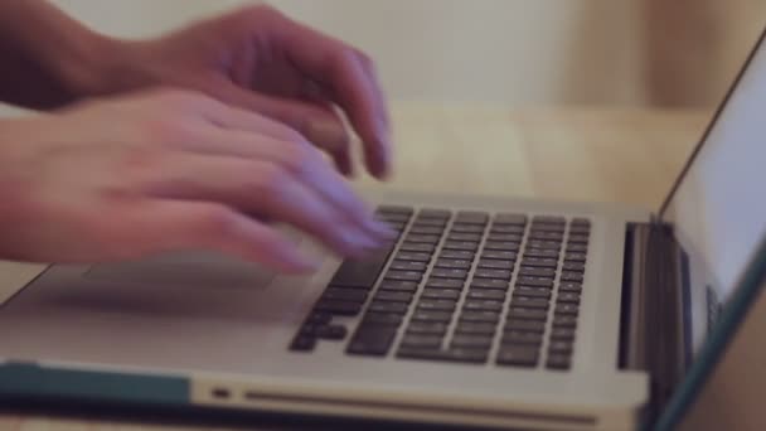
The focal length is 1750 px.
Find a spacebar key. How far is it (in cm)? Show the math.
Pixel: (362, 270)
Endpoints: (331, 285), (392, 248)
Apparent size = sqrt((392 - 331)**2 + (285 - 248)**2) = 71 px
Physical size ~ 3.0 cm
Depth = focal length * physical size / apparent size = 1750 * 3.0 / 71 = 73.9 cm
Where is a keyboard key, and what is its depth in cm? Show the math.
Pixel: (444, 354)
Endpoints: (397, 353), (486, 356)
Apparent size = sqrt((486 - 397)**2 + (356 - 353)**2) = 89 px
Physical size ~ 3.2 cm
Depth = focal length * physical size / apparent size = 1750 * 3.2 / 89 = 62.9 cm
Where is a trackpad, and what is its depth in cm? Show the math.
Pixel: (187, 272)
Endpoints: (86, 272), (275, 272)
Apparent size = 275 - 86 = 189 px
Physical size ~ 7.9 cm
Depth = focal length * physical size / apparent size = 1750 * 7.9 / 189 = 73.1 cm
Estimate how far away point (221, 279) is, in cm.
72.7
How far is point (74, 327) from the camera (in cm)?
66.2
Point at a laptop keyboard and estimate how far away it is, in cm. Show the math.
Pixel: (459, 290)
Endpoints: (310, 313), (582, 275)
Apparent size = sqrt((582 - 310)**2 + (313 - 275)**2) = 275 px
Physical size ~ 11.1 cm
Depth = focal length * physical size / apparent size = 1750 * 11.1 / 275 = 70.6 cm
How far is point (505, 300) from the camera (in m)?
0.697
